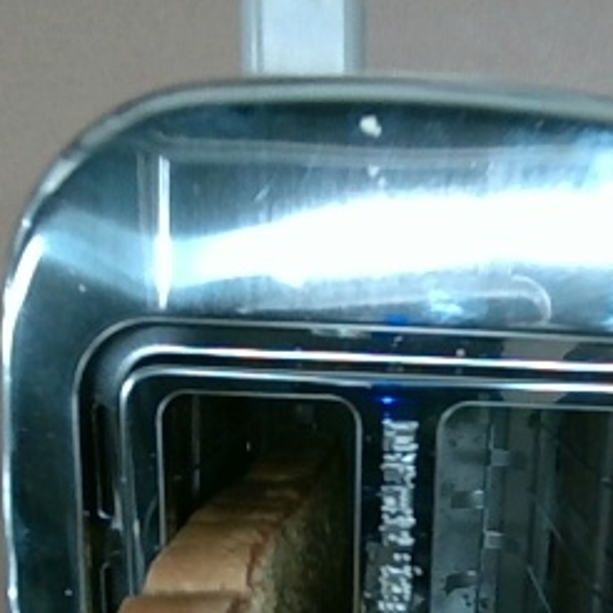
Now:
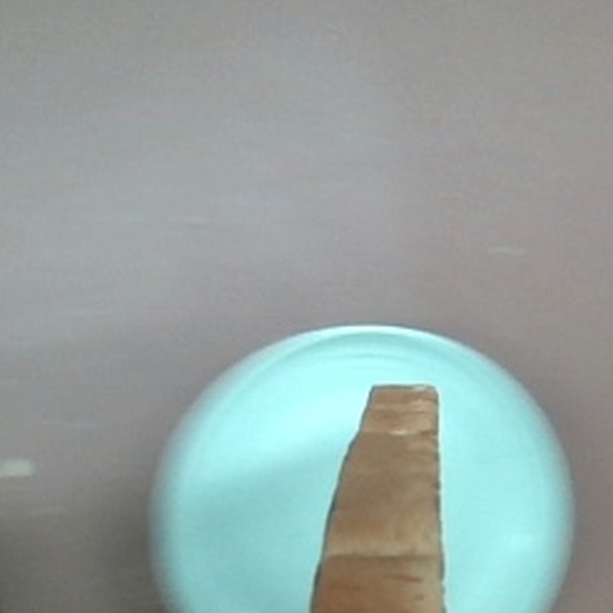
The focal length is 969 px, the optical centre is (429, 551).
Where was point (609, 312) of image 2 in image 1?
out of view
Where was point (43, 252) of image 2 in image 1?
out of view
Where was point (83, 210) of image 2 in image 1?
out of view
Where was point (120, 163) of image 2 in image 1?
out of view
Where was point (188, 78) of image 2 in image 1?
out of view
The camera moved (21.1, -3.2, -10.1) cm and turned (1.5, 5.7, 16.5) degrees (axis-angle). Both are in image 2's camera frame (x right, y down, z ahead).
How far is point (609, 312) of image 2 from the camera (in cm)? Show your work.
In image 1: out of view, so can't triangulate
Depth ≈ 50.1 cm
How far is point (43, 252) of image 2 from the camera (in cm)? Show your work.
In image 1: out of view, so can't triangulate
Depth ≈ 44.4 cm
